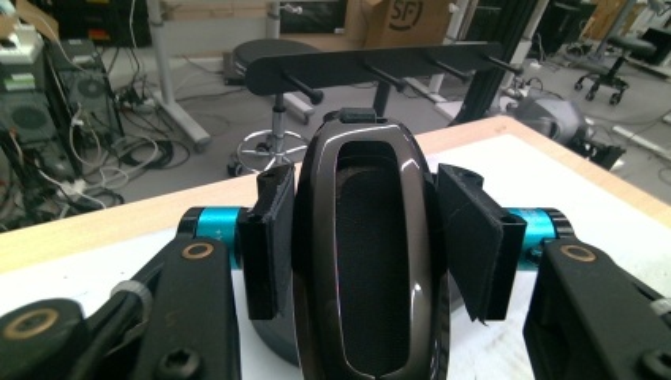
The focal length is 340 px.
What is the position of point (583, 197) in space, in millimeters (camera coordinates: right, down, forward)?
(361, 10, 498)

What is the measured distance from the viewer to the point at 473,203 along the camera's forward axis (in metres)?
0.085

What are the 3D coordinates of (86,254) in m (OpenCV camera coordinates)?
(-0.225, 0.058, 0.307)

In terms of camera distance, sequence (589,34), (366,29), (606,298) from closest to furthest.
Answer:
(606,298), (366,29), (589,34)

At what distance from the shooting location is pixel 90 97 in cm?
128.1

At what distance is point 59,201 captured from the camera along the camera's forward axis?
3.813ft

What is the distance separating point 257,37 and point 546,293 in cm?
187.2

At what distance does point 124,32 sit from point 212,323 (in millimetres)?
2582

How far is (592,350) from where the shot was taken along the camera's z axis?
0.050 m

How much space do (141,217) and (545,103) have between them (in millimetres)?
2096

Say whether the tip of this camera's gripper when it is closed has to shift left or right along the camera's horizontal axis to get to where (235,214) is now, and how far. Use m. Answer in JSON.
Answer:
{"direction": "left", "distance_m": 0.035}

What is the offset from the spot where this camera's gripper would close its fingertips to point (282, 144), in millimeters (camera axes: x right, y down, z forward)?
(-224, -190, 1270)

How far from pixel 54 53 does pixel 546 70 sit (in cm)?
384.6

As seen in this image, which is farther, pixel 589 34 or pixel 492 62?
pixel 589 34

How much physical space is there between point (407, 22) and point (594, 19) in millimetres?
2718

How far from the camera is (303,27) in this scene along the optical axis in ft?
8.525

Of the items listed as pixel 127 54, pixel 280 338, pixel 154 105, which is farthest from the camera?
pixel 127 54

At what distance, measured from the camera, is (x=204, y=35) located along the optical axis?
157.4 centimetres

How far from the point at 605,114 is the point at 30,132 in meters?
3.545

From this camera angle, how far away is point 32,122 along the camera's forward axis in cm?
107.8

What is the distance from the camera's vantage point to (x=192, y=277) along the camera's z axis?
0.209 feet

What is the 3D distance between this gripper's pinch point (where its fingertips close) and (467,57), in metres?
0.259

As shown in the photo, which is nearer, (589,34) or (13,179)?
(13,179)

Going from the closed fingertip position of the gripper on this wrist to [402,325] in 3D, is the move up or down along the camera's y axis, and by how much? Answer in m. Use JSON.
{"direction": "down", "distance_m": 0.028}

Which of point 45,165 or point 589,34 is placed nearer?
point 45,165

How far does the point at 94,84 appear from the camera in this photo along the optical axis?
1.265m

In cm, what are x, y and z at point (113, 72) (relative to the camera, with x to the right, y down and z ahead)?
(-123.3, -65.5, 188.7)
